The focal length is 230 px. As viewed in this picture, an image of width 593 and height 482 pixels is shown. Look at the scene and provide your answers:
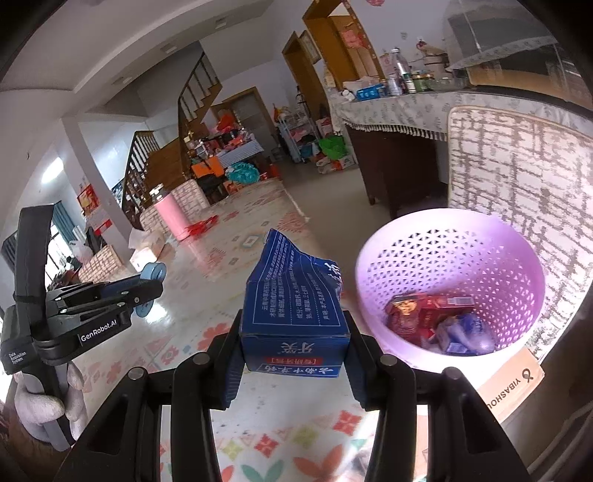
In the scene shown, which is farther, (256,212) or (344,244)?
(344,244)

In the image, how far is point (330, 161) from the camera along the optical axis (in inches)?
116.99

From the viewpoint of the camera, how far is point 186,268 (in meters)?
0.470

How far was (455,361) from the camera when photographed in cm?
11.2

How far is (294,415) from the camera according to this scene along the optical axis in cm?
15.3

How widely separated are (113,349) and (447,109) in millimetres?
1227

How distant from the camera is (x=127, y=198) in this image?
9.953ft

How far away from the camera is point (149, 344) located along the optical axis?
11.91 inches

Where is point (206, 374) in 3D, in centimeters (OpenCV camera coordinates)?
(-3.0, 4.1, 6.8)

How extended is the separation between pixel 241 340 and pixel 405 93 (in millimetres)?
1197

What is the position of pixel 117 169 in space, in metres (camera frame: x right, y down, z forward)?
(-3.942, -1.954, 3.725)

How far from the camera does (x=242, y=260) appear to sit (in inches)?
15.35

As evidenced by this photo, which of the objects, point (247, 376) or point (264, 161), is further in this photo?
point (264, 161)

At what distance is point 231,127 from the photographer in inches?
116.74

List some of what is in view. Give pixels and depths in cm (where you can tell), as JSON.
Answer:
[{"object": "cardboard box", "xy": [512, 386]}, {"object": "pink perforated basket", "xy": [450, 237], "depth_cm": 26.1}, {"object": "crumpled dark blue carton", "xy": [293, 297], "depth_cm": 10.8}, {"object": "red box", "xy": [426, 308], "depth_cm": 28.4}]

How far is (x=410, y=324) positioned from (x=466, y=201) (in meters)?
0.332

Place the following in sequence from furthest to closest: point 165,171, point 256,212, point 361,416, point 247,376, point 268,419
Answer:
point 165,171 > point 256,212 > point 247,376 > point 268,419 > point 361,416

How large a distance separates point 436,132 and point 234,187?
240.7cm
